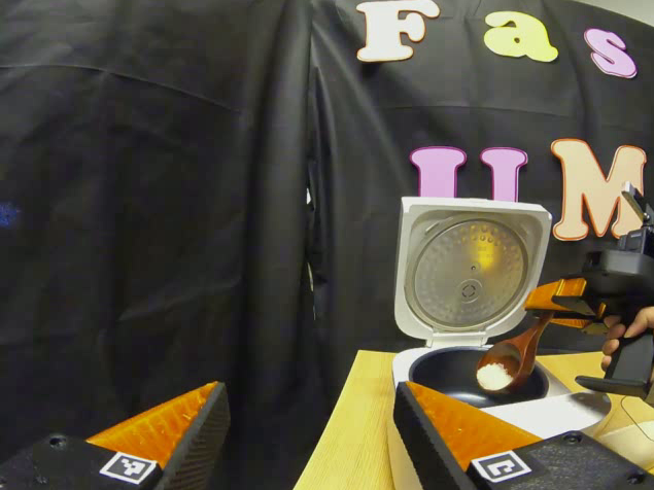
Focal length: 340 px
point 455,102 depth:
77.1 centimetres
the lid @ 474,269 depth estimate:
44.6 centimetres
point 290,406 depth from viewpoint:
85.9 centimetres
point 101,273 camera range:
34.6 centimetres
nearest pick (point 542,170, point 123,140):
point 123,140
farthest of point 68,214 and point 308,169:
point 308,169
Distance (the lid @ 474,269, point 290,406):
72.0 centimetres
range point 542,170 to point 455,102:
30.8 centimetres
